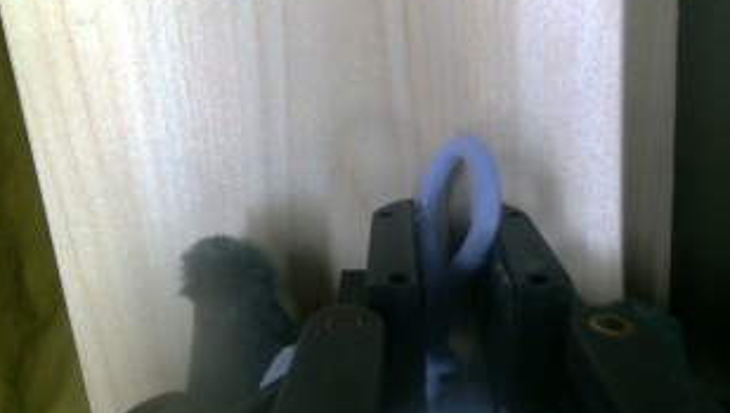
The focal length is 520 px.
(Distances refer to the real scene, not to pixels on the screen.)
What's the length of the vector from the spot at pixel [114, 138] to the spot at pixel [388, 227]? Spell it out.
Seven centimetres.
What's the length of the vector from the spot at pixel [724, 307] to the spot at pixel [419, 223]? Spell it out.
Seven centimetres.
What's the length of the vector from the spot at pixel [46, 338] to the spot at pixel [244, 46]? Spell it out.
Fifteen centimetres.
